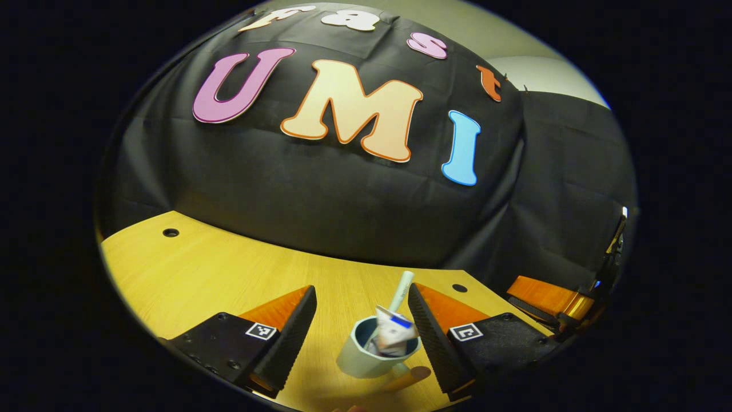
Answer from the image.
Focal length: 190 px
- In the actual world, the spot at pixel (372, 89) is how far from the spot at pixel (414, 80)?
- About 161 mm
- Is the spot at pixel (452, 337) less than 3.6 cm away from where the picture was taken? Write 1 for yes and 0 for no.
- 0
